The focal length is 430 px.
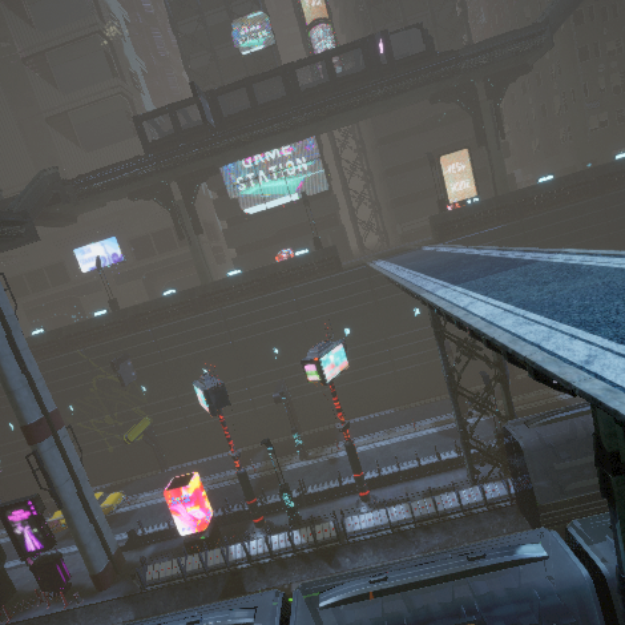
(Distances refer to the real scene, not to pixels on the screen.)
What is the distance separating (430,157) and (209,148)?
56.6 ft

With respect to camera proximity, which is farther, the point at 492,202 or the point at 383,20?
the point at 383,20

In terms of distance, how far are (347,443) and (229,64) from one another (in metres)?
37.6

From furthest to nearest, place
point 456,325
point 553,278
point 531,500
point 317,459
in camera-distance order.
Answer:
point 317,459 → point 531,500 → point 456,325 → point 553,278

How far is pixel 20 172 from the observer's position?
4783cm

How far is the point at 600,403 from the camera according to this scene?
4539mm

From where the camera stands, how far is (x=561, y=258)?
12.7m

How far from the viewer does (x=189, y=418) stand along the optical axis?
35.6m

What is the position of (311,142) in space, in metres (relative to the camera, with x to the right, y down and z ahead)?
(-0.04, -16.13, 41.72)

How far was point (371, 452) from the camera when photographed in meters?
28.8

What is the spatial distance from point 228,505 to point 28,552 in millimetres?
11009

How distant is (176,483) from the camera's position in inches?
909

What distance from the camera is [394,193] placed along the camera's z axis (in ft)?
139

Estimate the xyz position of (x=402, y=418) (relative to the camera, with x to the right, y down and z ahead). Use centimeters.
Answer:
(699, 829, 3263)

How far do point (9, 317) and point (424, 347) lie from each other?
89.9 feet

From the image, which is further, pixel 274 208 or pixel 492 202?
pixel 274 208

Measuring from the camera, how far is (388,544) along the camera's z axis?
20521 mm

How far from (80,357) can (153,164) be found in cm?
1664

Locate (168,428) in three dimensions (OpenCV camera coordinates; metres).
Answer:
(-12.27, 9.99, 35.83)

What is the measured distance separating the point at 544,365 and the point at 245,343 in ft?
98.1

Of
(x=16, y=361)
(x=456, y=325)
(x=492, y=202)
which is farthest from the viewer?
(x=492, y=202)

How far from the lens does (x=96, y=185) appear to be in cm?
3354

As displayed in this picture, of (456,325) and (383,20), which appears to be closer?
(456,325)
